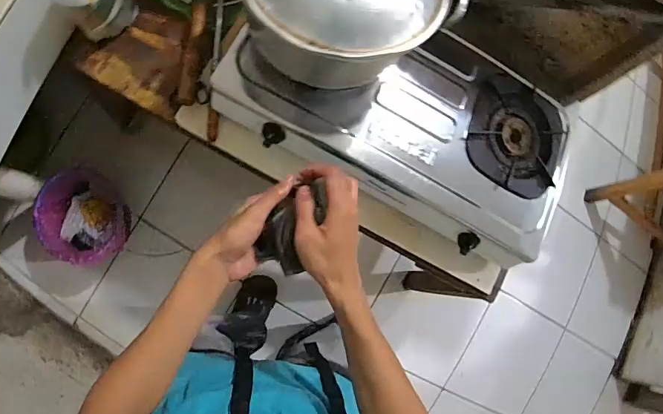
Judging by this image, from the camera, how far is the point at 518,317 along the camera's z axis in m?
1.507

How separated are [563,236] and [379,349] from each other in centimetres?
139.7

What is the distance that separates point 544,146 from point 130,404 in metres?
0.824

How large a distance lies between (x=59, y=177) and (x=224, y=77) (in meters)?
0.702

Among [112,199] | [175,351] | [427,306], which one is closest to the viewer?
[175,351]

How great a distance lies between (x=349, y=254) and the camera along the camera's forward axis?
473 millimetres

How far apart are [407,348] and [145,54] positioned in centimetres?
116.1

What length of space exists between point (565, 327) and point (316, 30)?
5.047ft

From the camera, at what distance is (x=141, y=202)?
4.330 feet

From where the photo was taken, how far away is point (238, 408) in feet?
1.550

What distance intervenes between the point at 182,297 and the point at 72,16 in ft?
2.117

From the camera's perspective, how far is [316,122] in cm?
88.9

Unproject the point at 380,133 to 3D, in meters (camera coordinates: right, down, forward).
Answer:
(0.087, -0.126, 0.788)

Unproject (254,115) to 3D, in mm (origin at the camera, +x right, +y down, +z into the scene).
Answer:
(-135, -160, 780)

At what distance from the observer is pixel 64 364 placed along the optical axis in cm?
100.8

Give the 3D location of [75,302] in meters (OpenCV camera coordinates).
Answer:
(-0.787, 0.328, 1.256)

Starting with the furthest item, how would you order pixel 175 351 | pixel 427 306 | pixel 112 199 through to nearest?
pixel 427 306 → pixel 112 199 → pixel 175 351

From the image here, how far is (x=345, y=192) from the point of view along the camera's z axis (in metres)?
0.486

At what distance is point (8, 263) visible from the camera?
1.196 m

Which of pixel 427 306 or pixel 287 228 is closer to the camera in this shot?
pixel 287 228

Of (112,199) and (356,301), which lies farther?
(112,199)

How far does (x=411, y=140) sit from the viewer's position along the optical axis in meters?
0.788
